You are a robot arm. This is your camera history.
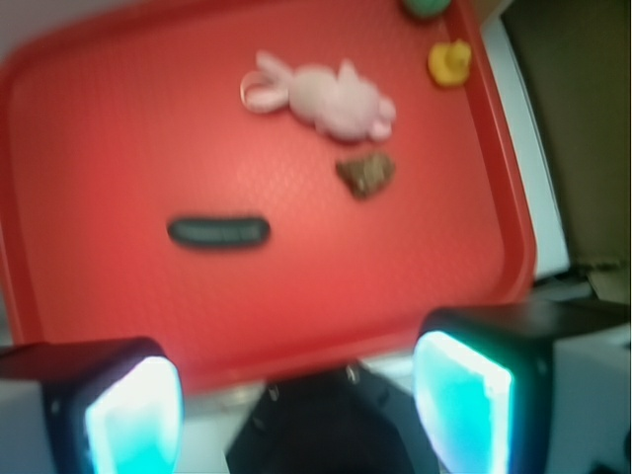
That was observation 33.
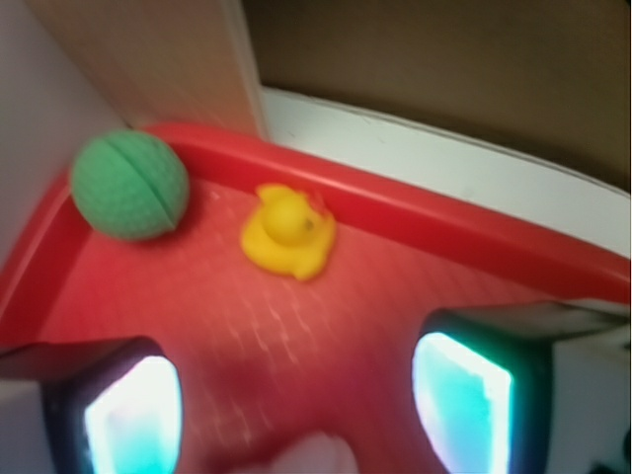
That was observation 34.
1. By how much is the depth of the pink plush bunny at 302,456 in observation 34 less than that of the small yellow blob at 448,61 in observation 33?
0.153 m
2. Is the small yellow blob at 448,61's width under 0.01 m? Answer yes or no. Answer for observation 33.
no
